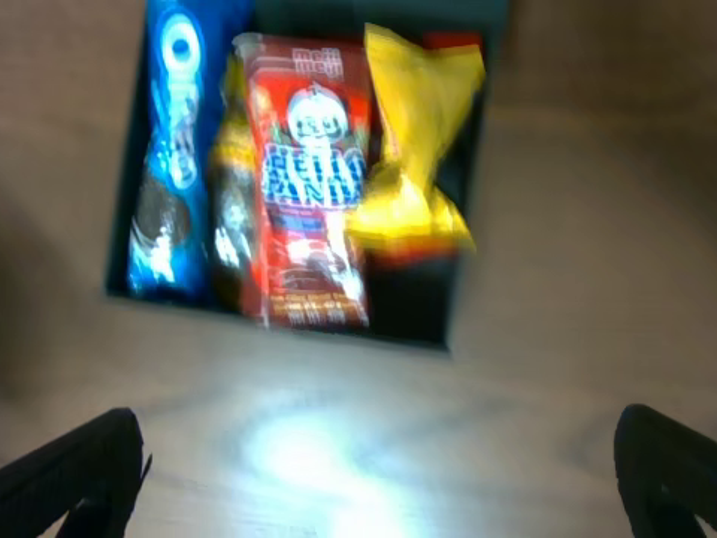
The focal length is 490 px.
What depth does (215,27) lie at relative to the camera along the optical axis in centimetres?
25.5

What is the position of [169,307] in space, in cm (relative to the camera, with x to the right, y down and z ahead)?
(-10.5, 2.1, 27.2)

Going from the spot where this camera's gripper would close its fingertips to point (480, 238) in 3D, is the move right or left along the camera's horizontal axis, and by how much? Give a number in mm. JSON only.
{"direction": "right", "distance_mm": 80}

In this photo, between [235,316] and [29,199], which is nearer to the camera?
[235,316]

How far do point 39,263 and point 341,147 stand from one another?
0.263 meters

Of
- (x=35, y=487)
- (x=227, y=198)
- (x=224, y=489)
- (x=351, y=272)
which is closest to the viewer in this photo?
(x=35, y=487)

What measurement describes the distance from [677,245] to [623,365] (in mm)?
86

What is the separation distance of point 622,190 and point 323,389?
9.48 inches

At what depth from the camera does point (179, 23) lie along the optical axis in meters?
0.250

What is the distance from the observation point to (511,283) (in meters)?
0.322

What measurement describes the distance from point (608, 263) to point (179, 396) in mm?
309

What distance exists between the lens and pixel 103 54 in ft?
1.168

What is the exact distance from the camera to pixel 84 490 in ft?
0.271

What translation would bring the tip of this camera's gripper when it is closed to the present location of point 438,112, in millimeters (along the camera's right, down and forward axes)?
(37, -111, 140)

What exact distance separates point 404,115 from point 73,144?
26.3cm

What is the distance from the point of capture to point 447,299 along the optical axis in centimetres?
32.5

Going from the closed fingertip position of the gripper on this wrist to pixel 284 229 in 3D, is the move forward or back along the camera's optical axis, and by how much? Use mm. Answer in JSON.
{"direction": "forward", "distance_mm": 152}

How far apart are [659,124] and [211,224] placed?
0.293m

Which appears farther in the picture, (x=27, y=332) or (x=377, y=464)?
(x=27, y=332)

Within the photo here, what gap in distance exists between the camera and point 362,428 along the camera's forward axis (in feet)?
1.094

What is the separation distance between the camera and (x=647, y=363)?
31.1 cm

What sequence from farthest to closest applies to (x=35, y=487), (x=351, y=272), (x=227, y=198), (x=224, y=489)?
(x=224, y=489)
(x=227, y=198)
(x=351, y=272)
(x=35, y=487)

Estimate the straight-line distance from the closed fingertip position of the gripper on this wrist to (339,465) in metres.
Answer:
0.261

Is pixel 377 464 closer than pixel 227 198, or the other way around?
pixel 227 198

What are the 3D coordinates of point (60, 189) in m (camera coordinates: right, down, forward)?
(-0.219, -0.059, 0.360)

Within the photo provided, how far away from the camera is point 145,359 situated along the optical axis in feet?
1.155

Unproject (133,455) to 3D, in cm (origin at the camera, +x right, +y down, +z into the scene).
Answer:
(-4.5, 3.7, 9.7)
